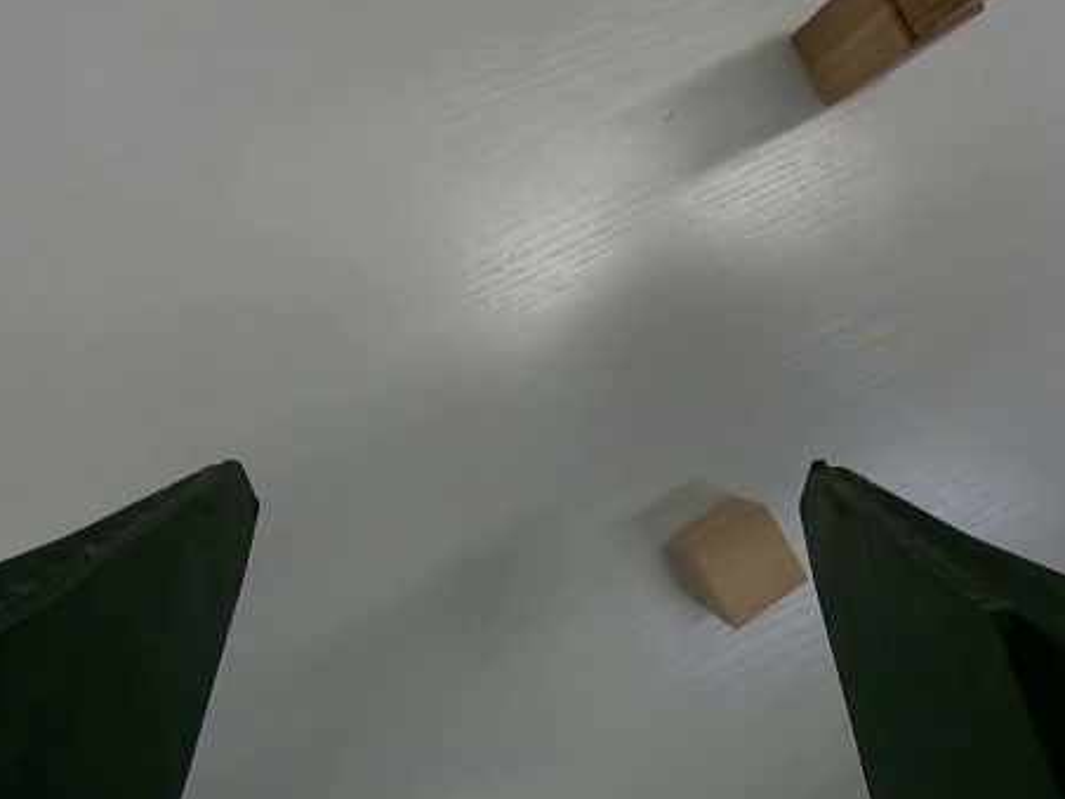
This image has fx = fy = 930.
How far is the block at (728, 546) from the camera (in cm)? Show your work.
Physical span ≈ 3.6 cm
Endpoints: (706, 514), (768, 606)
Span in the image = sqrt((768 - 706)^2 + (606 - 514)^2) = 111 px
Depth = focal length * physical span / span in the image = 930 * 3.6 / 111 = 30.2 cm
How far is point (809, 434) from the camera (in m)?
0.33
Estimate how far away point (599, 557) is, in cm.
31.6
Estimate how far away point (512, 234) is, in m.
0.32
